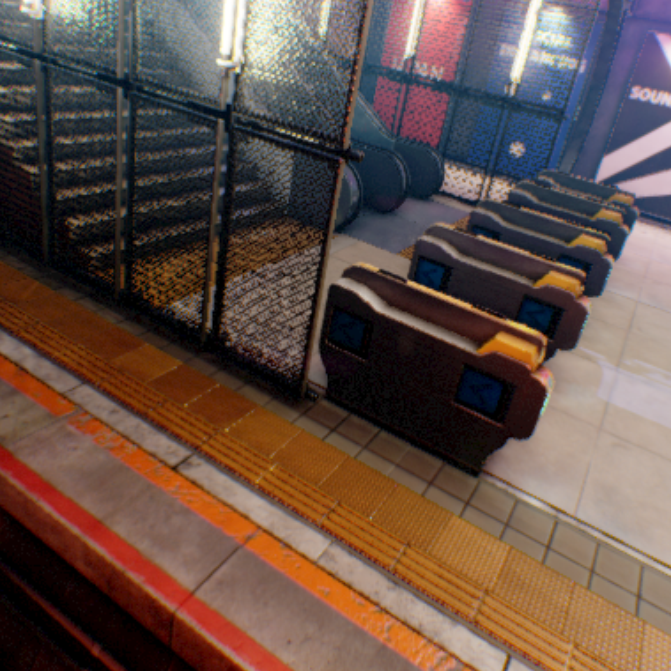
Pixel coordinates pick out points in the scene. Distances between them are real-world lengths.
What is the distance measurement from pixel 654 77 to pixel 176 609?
15.4 metres

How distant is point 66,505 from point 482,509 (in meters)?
3.21

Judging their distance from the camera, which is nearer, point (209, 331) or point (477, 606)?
point (477, 606)

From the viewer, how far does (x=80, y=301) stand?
6.68m

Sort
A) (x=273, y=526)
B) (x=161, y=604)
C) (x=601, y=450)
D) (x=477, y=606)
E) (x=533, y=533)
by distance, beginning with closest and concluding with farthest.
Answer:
(x=161, y=604)
(x=477, y=606)
(x=273, y=526)
(x=533, y=533)
(x=601, y=450)

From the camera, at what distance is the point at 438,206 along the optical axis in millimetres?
12598

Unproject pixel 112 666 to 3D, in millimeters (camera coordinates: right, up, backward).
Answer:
(-1458, -2157, -4127)

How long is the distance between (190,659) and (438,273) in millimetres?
4625

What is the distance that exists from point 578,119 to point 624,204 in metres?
3.87

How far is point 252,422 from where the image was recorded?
5.36 m

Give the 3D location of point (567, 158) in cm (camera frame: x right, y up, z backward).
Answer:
(581, 445, -1341)

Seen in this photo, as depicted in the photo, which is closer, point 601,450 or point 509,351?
point 509,351

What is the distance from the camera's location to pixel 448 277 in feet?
22.3

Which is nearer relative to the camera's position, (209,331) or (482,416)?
(482,416)

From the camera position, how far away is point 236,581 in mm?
4015

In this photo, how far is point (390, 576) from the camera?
4204mm

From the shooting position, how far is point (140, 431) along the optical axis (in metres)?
5.05

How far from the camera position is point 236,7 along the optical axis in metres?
4.38

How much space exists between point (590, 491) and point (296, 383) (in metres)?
2.94

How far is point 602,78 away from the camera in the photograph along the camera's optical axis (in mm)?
12668

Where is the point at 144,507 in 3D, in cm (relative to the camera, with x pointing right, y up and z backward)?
(-138, -122, -441)

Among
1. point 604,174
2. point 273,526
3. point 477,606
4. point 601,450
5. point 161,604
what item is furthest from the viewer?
point 604,174

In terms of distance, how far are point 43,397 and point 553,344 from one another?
5198mm
